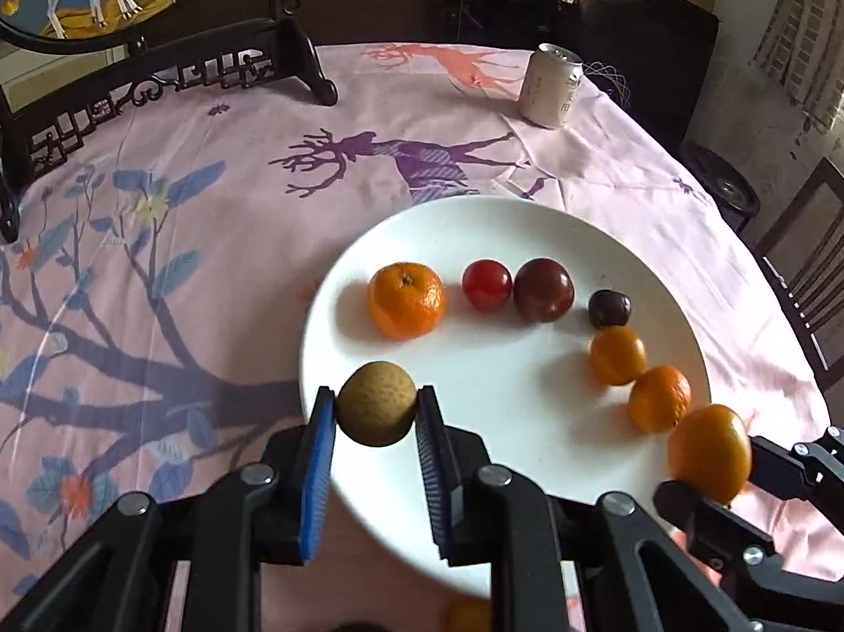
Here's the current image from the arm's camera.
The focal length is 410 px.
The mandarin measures 4.4 cm across.
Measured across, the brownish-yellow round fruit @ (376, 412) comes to 2.3 cm.
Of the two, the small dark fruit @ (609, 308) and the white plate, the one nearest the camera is the small dark fruit.
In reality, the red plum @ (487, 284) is 3.3 cm wide.
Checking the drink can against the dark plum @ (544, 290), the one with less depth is the dark plum.
